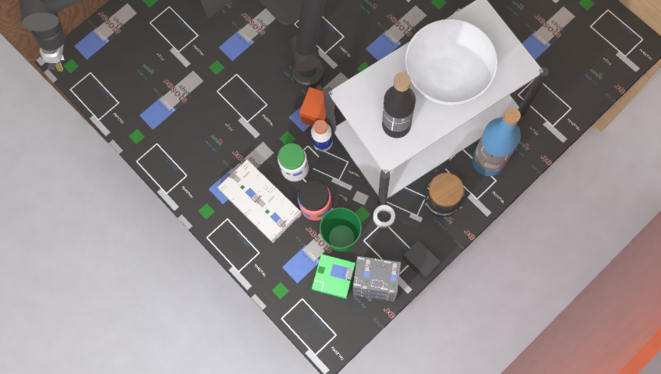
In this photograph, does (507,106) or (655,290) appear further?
(507,106)

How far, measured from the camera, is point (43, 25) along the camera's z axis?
1347 millimetres

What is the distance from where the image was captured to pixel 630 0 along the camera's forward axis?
188.6cm

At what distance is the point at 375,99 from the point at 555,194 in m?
1.017

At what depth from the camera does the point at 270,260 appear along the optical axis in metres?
1.784

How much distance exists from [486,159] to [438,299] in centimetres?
74.7

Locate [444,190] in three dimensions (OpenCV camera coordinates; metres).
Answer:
(0.248, 0.008, 1.704)

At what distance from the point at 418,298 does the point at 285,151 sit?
32.38 inches

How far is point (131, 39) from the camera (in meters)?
1.943

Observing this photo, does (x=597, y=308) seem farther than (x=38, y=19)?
Yes

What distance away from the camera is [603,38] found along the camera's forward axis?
1896 millimetres

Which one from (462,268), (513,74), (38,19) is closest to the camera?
(38,19)

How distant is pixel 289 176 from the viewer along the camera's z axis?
5.871ft

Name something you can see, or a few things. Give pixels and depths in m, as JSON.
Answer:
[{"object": "bowl", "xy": [450, 61], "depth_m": 1.637}]

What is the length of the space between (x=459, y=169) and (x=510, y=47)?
319 millimetres

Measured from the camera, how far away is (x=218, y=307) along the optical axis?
2.368 m

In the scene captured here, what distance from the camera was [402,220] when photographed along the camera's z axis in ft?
5.891

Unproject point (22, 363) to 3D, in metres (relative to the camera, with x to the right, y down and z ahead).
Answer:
(-0.921, 0.527, 2.345)
